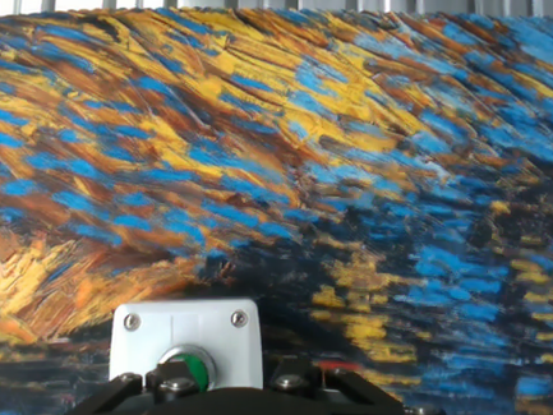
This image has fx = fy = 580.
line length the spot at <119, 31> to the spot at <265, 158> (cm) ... 12.5
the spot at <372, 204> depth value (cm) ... 36.8
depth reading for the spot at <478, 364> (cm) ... 35.9
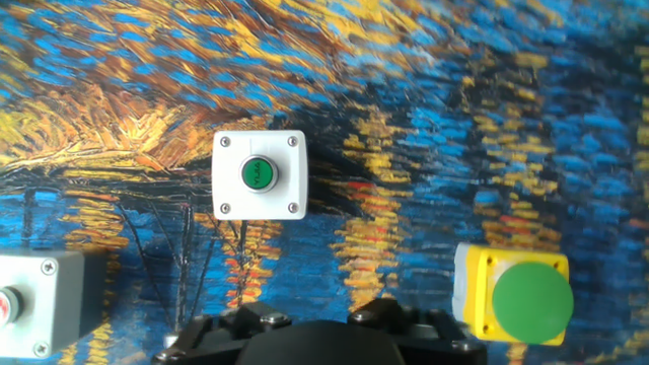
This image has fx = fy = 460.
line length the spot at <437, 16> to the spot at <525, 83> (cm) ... 10.5
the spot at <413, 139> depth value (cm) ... 43.3
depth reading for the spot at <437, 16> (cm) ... 43.8
